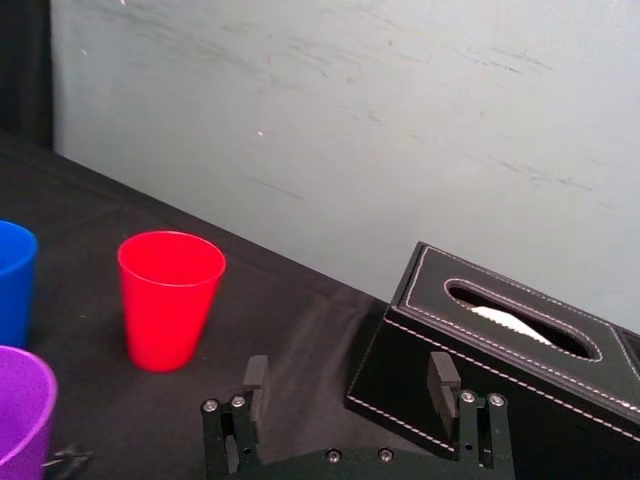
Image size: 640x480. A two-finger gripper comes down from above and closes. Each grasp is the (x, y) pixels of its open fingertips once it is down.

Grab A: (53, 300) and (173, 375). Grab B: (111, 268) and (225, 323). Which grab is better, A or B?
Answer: B

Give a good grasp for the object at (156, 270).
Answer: [[98, 286], [234, 297]]

